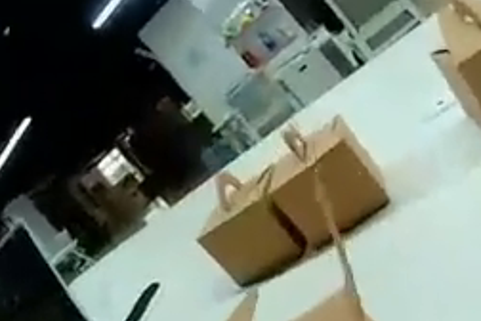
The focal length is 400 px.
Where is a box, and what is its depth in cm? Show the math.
Location: (331, 151)
Opposite edges: (276, 207), (363, 149)
Span in the image = √((363 − 276)² + (207 − 149)²) = 105 px
True span ≈ 10.6 cm
Distance from the camera = focal length × true span / span in the image = 400 × 10.6 / 105 = 40.4 cm
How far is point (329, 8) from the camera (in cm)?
247.9
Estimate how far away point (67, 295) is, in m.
0.673
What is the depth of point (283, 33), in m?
3.770
